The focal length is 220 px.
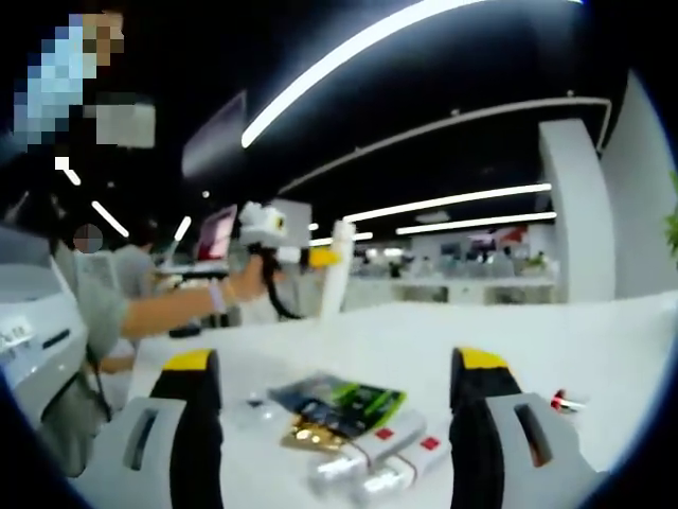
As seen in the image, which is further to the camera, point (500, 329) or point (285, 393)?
point (500, 329)

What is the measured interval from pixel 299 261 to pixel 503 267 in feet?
11.328

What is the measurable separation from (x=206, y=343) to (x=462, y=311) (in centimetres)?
89.2

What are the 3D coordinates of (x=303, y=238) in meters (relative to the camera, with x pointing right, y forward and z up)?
(-0.735, 5.001, 0.391)

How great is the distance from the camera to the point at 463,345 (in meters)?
0.430

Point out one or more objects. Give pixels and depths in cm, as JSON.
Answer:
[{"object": "table", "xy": [509, 350], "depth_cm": 33.8}]

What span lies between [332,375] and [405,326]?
15.48 inches

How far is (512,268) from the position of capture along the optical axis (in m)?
2.566

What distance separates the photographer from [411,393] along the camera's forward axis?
0.869 feet

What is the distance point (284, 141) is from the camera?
320.7cm

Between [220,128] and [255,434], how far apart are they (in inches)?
39.94

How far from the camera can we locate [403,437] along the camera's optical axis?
5.69 inches

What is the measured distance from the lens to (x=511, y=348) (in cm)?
34.3

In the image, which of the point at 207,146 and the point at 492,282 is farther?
the point at 492,282

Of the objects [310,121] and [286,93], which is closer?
[286,93]

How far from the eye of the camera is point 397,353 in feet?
1.427

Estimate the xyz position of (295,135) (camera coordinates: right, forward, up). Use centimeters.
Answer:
(-63.1, 305.6, 184.0)

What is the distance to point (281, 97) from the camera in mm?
1794
